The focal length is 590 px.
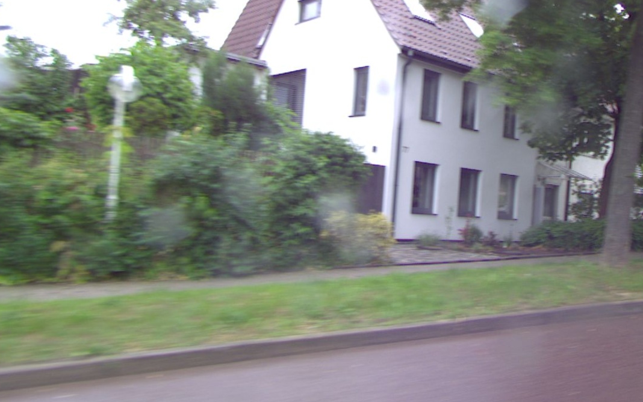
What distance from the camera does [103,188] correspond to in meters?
9.56

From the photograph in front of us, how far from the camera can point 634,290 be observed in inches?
258

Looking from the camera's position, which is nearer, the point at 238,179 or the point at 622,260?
the point at 622,260

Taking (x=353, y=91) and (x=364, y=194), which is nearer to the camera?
(x=364, y=194)

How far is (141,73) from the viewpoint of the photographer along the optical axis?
13868mm

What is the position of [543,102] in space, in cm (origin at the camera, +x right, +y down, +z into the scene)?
(288, -124, 735)

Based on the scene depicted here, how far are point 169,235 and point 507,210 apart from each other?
41.8 ft

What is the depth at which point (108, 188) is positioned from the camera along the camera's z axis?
9.51 meters

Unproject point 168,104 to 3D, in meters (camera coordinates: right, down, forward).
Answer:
(-3.50, -2.18, 14.32)

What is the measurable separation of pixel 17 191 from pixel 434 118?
10.9 metres

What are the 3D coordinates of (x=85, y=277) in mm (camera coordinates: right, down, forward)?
(-3326, 1046, 9073)

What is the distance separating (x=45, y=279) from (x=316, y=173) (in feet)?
14.8

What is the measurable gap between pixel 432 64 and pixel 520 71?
9271 mm

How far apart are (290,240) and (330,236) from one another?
3.33 ft

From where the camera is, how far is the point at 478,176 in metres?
17.9

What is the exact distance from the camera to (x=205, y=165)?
9.20 meters

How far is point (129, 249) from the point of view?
9.28 metres

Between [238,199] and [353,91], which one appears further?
[353,91]

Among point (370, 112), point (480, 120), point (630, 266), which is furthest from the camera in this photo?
point (480, 120)

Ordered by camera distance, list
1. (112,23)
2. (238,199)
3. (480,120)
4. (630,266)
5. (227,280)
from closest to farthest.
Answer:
1. (630,266)
2. (227,280)
3. (238,199)
4. (480,120)
5. (112,23)

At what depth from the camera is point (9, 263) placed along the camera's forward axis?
882 cm

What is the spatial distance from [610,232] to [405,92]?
862cm

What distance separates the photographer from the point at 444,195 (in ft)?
55.9
